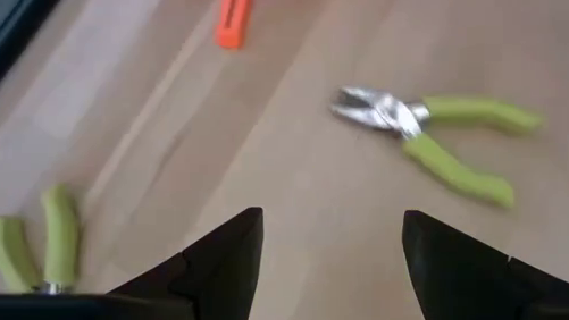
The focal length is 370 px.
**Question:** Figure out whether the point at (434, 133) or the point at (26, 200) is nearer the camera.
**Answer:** the point at (434, 133)

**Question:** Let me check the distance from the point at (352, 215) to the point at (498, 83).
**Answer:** 138 mm

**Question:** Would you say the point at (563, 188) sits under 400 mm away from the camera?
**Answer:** yes

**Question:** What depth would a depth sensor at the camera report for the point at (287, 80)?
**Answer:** 287 mm

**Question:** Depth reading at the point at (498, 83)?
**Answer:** 252 mm

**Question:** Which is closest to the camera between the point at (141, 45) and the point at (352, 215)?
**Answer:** the point at (352, 215)

